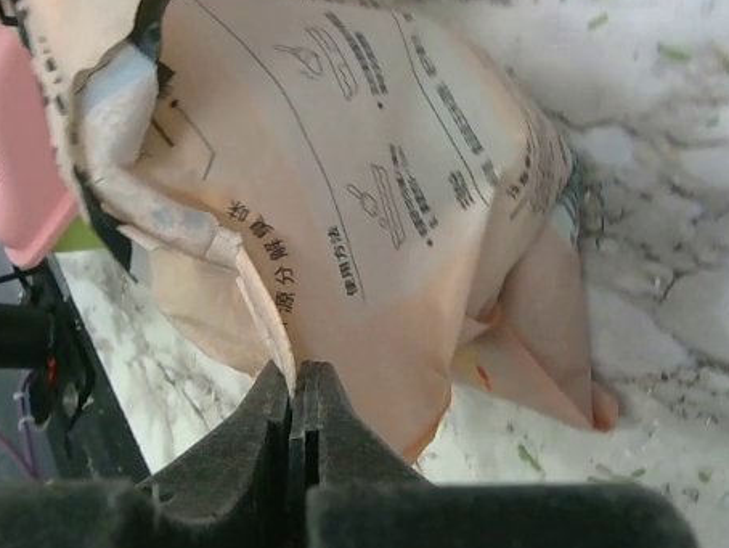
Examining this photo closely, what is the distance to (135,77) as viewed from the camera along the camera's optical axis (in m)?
0.13

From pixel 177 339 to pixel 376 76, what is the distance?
1.034 feet

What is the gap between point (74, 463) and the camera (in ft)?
1.78

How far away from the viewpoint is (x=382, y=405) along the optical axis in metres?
0.16

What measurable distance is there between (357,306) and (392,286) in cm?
1.3

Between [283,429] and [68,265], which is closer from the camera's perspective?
[283,429]

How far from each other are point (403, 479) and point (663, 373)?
168mm

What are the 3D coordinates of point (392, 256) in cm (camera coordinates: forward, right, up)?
(16.7, 0.7, 0.5)

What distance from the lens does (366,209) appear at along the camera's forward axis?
16.4cm

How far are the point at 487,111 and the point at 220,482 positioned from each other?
0.15 meters

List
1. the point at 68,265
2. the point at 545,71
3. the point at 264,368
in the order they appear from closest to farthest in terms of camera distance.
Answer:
the point at 264,368, the point at 545,71, the point at 68,265

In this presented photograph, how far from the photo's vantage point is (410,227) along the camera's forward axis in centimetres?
17.3

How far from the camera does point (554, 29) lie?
259mm

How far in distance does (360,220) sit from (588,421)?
120mm

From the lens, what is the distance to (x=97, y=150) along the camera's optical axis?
0.434 ft

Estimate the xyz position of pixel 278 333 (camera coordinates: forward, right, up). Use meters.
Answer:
(0.132, -0.018, -0.013)

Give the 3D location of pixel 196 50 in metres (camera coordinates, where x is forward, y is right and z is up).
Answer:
(0.149, -0.040, 0.053)

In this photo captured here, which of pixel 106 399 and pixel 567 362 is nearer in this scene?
pixel 567 362

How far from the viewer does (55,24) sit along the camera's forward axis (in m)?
0.14

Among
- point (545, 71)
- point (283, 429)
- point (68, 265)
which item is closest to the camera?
point (283, 429)

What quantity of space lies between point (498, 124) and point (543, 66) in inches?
3.16

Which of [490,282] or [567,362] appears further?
[567,362]

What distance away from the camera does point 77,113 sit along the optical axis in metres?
0.13
